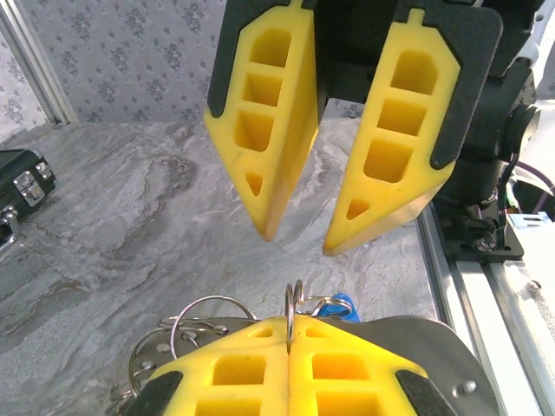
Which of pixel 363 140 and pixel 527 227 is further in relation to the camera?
pixel 527 227

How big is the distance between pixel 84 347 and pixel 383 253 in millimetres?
284

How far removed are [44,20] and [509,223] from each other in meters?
0.86

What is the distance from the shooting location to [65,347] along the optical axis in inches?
11.27

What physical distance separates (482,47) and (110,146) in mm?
614

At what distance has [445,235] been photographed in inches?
13.50

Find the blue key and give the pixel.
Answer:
[336,308]

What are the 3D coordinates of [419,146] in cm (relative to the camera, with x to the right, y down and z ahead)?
(3.5, -1.6, 8.6)

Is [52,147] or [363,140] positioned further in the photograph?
[52,147]

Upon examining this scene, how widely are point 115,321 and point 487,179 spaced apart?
383mm

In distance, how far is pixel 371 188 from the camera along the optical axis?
0.09m

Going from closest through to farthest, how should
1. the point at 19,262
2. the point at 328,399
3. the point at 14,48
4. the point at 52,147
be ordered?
the point at 328,399 < the point at 19,262 < the point at 52,147 < the point at 14,48

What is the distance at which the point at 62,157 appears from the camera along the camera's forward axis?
56.7cm

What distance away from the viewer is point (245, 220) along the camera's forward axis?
1.309ft

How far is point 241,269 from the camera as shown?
0.34 m

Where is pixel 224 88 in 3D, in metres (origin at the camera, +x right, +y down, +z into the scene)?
(-0.016, -0.034, 0.097)

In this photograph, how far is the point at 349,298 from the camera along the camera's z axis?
11.37 inches

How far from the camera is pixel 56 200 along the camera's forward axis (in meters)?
0.46
